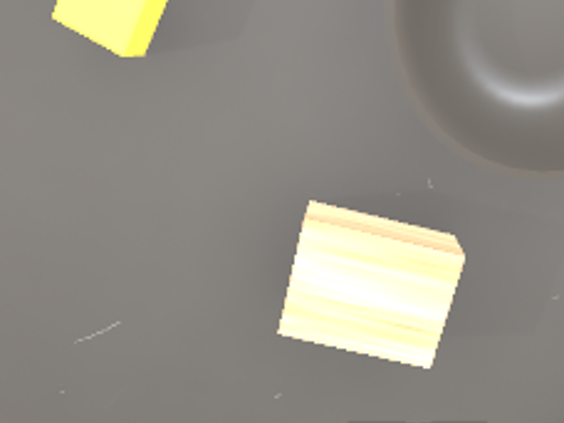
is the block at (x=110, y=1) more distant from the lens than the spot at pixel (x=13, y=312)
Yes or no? no
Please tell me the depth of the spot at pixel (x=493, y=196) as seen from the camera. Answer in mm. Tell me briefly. The depth is 233 mm.
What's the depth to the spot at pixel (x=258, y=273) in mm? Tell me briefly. Somewhere near 249 mm.
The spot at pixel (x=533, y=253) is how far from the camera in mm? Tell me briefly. About 236 mm from the camera.
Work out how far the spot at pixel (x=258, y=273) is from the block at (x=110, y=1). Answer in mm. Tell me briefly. ~101 mm
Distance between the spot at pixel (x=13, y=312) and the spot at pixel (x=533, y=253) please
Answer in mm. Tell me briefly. Estimated: 196 mm.
